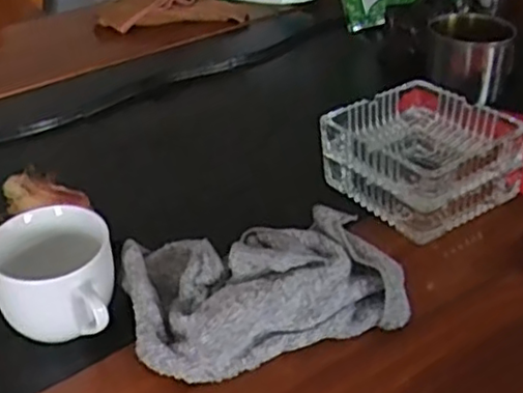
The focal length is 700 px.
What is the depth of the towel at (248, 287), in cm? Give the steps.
Edge pixels: (133, 318), (402, 269)
Real span ~ 18.3 cm
Span in pixels = sqrt((402 - 133)**2 + (318 - 269)**2) = 273 px
Depth = focal length * real span / span in pixels = 700 * 18.3 / 273 = 46.9 cm
